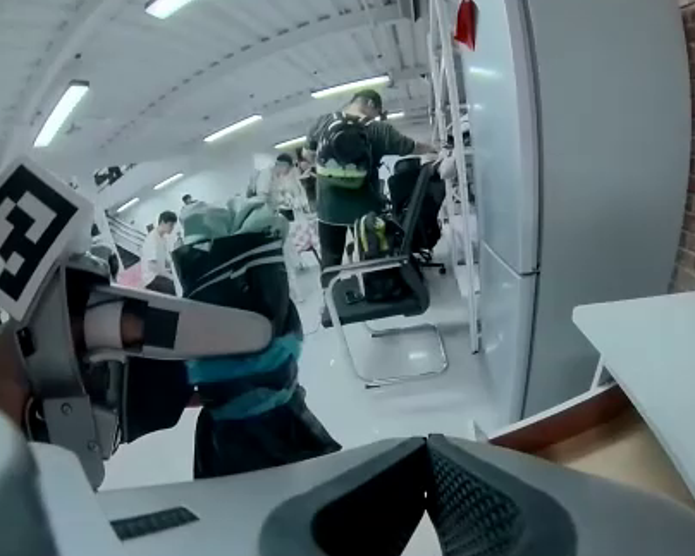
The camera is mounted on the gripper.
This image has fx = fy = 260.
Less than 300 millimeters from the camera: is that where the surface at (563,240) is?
No.

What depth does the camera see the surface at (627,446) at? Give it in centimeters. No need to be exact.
~20 centimeters.

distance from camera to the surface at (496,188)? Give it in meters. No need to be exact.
~0.63 meters.

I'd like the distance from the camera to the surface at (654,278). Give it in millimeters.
~402 millimeters.

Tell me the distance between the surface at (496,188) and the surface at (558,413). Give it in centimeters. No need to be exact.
~59 centimeters.

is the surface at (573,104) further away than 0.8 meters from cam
No.

